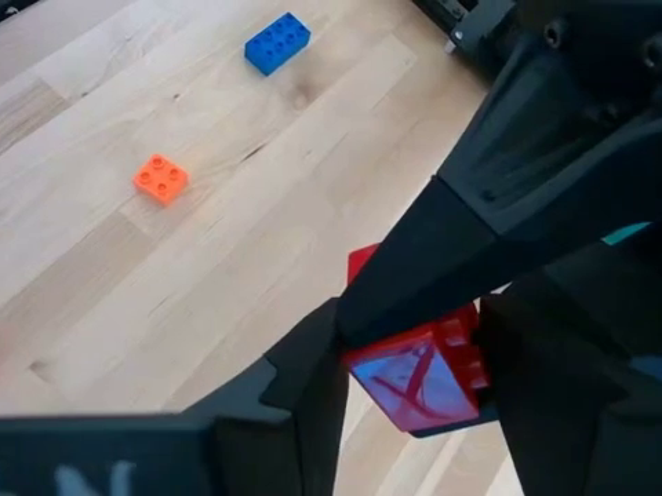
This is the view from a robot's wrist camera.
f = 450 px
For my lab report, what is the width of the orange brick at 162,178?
0.037 meters.

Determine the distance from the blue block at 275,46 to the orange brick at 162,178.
0.178 meters.

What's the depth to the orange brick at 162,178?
0.380 meters.

